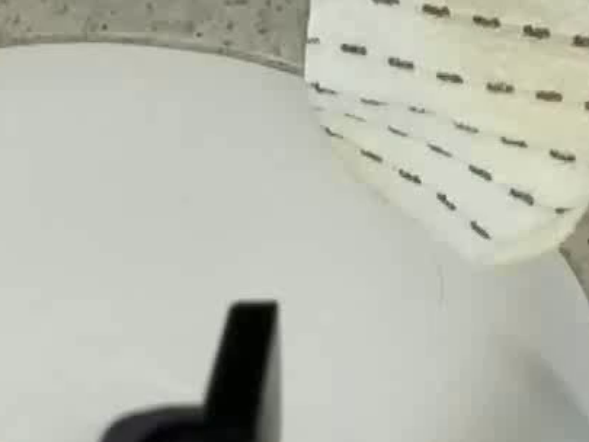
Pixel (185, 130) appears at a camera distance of 39.9 cm.
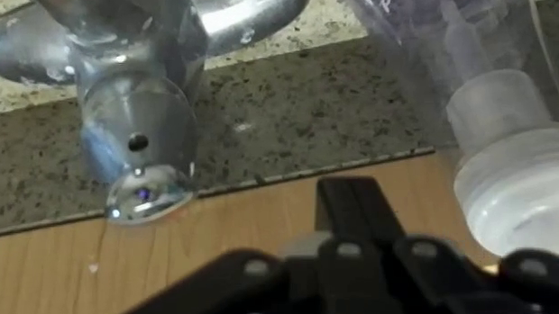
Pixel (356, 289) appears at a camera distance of 11.3 cm.
